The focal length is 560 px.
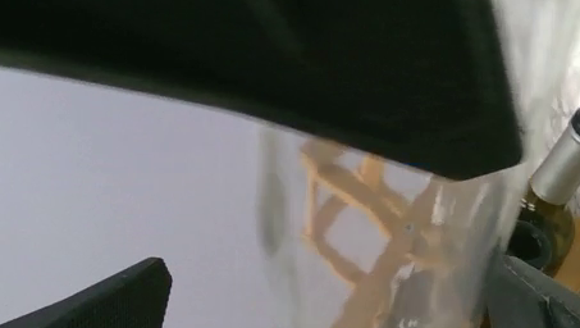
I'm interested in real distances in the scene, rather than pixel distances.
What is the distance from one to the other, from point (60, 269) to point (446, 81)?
0.662 meters

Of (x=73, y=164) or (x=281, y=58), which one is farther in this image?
(x=73, y=164)

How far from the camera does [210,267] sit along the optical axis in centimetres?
67.7

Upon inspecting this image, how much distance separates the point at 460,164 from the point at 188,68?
4.1cm

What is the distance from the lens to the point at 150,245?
2.225 feet

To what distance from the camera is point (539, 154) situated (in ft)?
1.647

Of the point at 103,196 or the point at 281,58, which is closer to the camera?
the point at 281,58

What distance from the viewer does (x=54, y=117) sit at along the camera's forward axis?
28.44 inches

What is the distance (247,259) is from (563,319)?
60.7 cm

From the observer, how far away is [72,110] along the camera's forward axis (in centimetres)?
72.8

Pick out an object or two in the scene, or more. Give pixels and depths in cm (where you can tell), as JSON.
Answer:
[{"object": "clear wine bottle", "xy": [382, 323]}, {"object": "dark bottle", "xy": [565, 169], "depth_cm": 32.7}]

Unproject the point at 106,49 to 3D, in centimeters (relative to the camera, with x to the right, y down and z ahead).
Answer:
(-2.0, -1.2, 6.4)

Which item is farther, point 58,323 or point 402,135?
point 58,323

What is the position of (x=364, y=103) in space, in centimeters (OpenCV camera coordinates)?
(1.0, -0.8, 7.1)

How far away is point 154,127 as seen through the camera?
733 mm

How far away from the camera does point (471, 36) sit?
6.6cm

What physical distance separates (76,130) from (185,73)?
698 mm

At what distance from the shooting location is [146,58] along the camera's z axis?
65 millimetres
